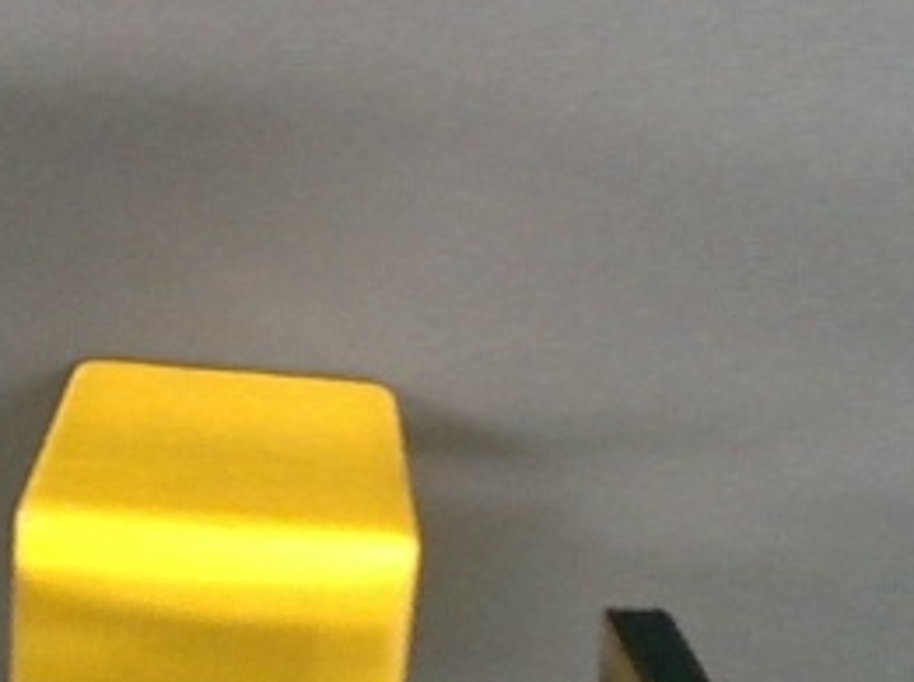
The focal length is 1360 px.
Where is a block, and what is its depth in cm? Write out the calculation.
Location: (211, 610)
Endpoints: (10, 595), (412, 629)
Apparent size = √((412 - 10)² + (629 - 595)²) = 403 px
Physical size ≈ 4.7 cm
Depth = focal length · physical size / apparent size = 1360 · 4.7 / 403 = 15.9 cm
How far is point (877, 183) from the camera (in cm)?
20.4
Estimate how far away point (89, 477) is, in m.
0.164
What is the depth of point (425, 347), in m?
0.210
